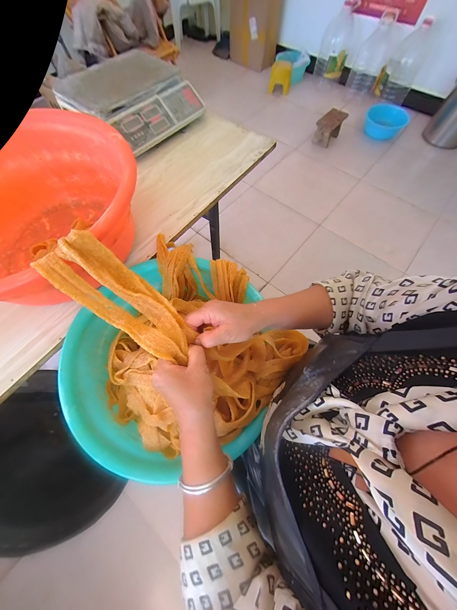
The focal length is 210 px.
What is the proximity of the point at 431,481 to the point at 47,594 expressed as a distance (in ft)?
5.114

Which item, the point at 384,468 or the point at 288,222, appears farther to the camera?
the point at 288,222

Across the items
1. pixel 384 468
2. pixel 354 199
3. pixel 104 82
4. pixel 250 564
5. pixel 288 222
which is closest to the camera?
pixel 384 468

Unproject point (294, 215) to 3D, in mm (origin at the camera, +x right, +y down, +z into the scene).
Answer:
(504, -680, 1590)

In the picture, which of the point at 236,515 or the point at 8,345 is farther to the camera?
the point at 8,345

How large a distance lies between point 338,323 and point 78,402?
480mm

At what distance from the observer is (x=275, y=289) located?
50.78 inches

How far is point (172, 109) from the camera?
676 millimetres

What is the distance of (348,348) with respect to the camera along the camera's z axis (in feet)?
0.846

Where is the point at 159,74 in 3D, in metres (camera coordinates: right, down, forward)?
(-0.221, -0.740, 0.669)

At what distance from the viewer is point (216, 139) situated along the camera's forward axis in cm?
69.9

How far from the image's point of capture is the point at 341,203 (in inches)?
57.64

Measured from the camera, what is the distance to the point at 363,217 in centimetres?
136.0

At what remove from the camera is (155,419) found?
1.201 feet

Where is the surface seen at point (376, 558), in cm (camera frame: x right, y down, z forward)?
(9.5, 16.3, 13.4)

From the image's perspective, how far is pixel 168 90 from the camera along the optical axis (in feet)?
2.204

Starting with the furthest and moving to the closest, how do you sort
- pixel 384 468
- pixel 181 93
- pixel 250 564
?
1. pixel 181 93
2. pixel 250 564
3. pixel 384 468

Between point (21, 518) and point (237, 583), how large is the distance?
702mm

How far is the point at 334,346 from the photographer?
27.7 centimetres

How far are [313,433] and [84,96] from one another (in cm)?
96.7

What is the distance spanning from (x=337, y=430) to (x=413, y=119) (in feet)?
8.392

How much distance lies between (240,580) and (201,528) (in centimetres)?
5.9

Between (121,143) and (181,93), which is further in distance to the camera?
(181,93)
